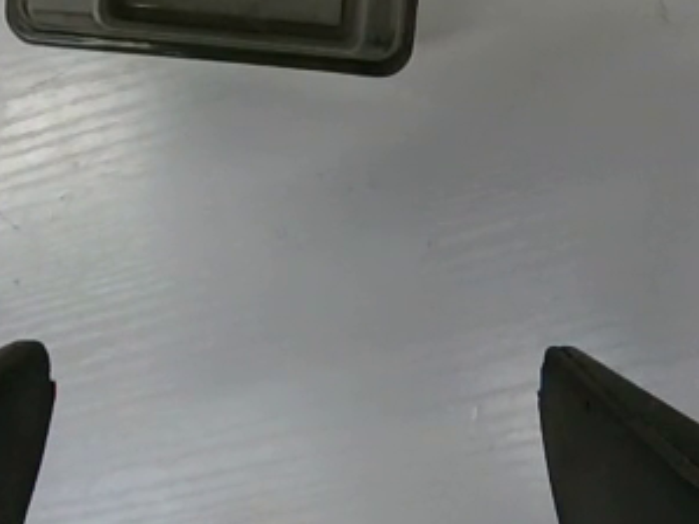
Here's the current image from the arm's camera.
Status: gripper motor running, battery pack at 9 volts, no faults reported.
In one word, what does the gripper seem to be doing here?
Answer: Approaching
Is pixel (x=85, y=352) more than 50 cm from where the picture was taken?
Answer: no
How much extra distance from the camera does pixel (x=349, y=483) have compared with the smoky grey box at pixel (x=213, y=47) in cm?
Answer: 3.7 cm
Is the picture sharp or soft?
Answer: Rather soft and slightly blurry
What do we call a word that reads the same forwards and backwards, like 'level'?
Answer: A word that reads the same in both directions is called a palindrome.
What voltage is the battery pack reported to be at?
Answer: 9 volts
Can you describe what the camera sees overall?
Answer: A pale, mostly bare surface fills the view, with soft shiny ripples and a few tiny specks. A dark, glossy container with rounded corners is partly cut off at the top left. Two dark gripper fingers reach in from the lower left and lower right.
